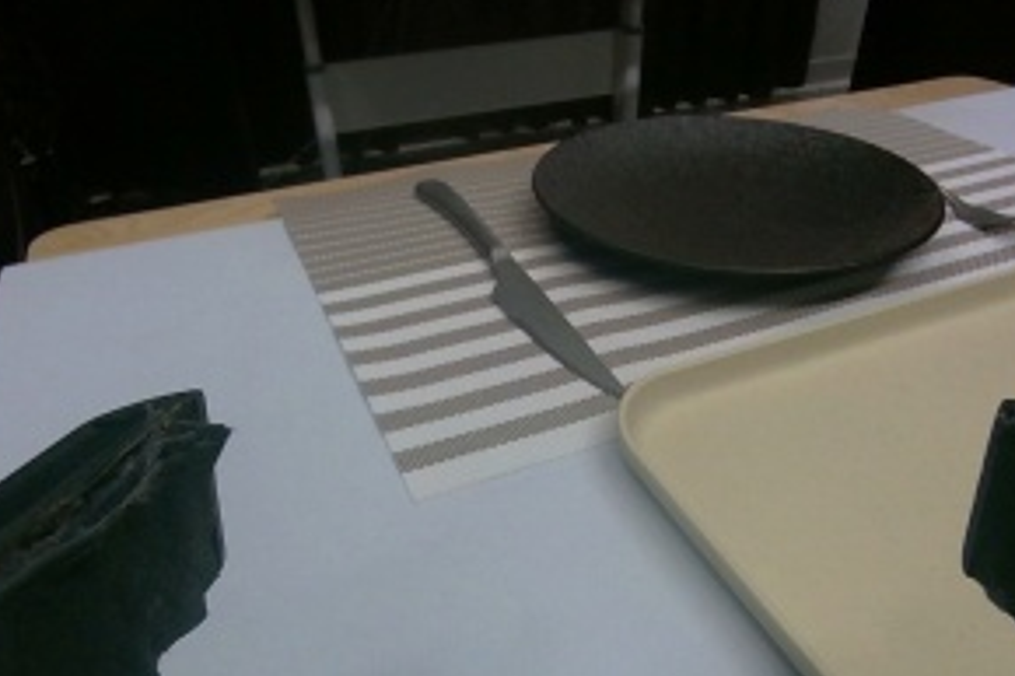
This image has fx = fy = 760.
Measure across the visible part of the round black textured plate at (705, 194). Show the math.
Physical span ≈ 20.3 cm
Opposite edges: (533, 179), (941, 213)
Span in pixels = √((941 - 533)² + (213 - 179)²) = 409 px
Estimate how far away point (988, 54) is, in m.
1.259
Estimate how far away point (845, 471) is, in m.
0.252
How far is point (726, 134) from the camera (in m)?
0.470
